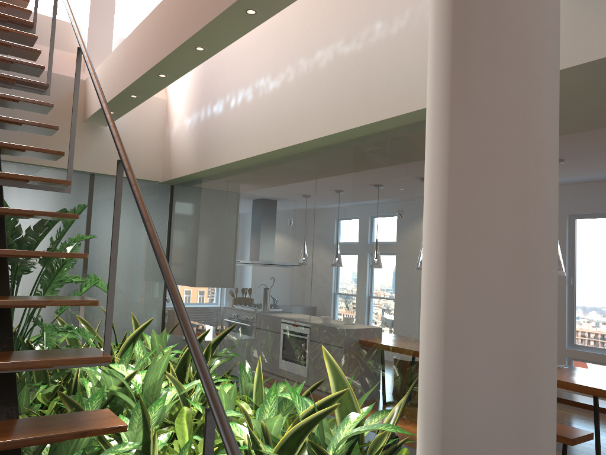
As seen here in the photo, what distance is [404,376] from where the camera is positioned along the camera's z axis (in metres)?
2.60

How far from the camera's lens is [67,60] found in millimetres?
4768

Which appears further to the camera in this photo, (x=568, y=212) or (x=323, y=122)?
(x=568, y=212)

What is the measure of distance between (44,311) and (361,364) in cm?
307

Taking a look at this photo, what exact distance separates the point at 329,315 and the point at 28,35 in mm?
2776

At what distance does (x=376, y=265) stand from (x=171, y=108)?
308 cm

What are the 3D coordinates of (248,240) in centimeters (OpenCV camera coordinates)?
(-41, 10, 395)

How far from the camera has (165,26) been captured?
3156 mm

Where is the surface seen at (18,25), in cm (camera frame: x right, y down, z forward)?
(-206, -146, 380)

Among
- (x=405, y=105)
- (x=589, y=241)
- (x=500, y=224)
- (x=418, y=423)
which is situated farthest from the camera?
(x=589, y=241)

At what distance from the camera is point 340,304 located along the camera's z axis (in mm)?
3036

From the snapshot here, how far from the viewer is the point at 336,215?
313cm

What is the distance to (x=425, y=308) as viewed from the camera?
51.9 inches

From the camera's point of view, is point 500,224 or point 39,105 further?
point 39,105

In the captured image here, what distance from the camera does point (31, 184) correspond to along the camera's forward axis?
7.85 ft

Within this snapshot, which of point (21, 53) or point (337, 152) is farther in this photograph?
point (21, 53)

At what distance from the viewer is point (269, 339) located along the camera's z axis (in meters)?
3.61

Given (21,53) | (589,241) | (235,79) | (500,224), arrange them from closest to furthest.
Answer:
1. (500,224)
2. (21,53)
3. (235,79)
4. (589,241)

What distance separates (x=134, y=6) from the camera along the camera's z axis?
21.1 feet

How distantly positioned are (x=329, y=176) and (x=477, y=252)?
206 centimetres

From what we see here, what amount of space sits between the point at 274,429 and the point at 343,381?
35 cm

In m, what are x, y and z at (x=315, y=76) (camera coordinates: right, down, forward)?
(0.07, -0.91, 3.17)

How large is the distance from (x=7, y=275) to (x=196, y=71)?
3.09 m
